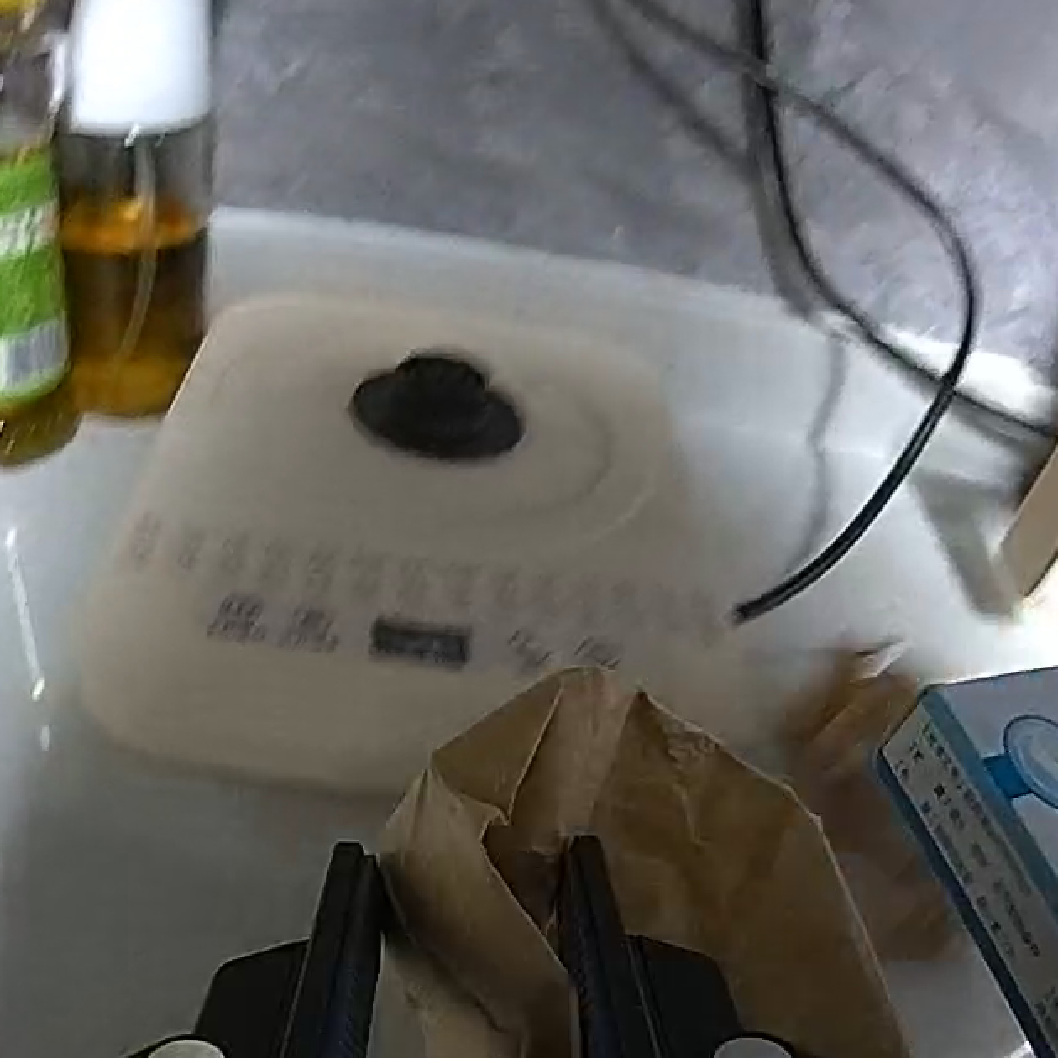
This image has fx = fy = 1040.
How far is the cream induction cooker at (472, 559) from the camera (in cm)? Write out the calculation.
Real size ≈ 16.7 cm
Opposite edges: (124, 518), (716, 589)
Apparent size = √((716 - 124)² + (589 - 518)²) = 596 px
Distance = focal length · real size / apparent size = 1040 · 16.7 / 596 = 29.1 cm
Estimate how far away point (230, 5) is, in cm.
33.1
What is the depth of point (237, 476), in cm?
29.4
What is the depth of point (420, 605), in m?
0.27
